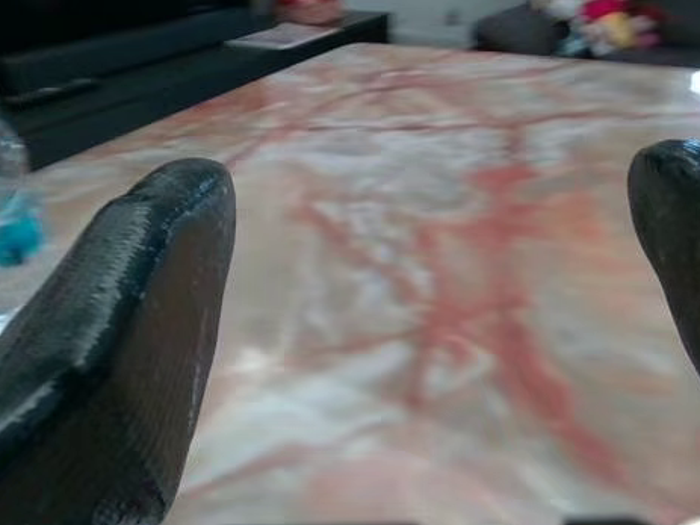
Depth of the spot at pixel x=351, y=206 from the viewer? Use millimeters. That's 422 mm.
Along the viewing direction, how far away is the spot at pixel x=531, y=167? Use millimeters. Depth: 463 mm.
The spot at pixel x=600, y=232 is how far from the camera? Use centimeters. It's about 38 cm away.
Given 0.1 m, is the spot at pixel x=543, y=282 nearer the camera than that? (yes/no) no
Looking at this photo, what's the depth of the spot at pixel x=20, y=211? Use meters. Looks like 0.30 m.
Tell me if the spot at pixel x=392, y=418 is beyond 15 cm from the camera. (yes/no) yes
